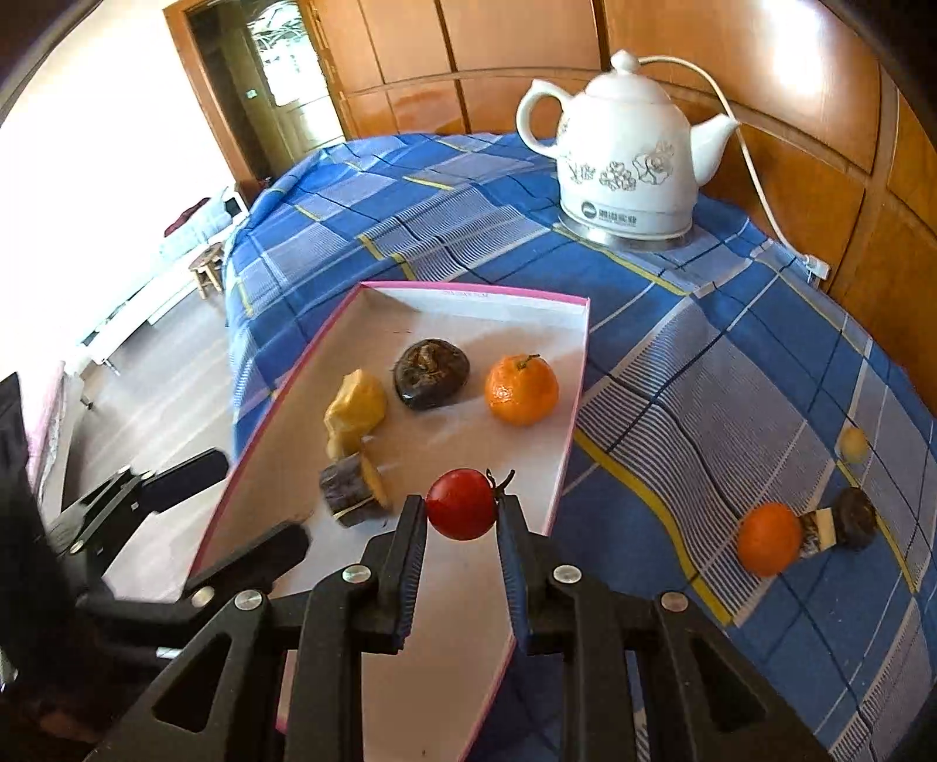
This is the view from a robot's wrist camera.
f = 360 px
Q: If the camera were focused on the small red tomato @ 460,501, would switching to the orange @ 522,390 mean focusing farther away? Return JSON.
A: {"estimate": "yes"}
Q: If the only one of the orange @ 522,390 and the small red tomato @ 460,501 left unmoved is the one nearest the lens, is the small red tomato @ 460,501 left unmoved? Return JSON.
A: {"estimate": "yes"}
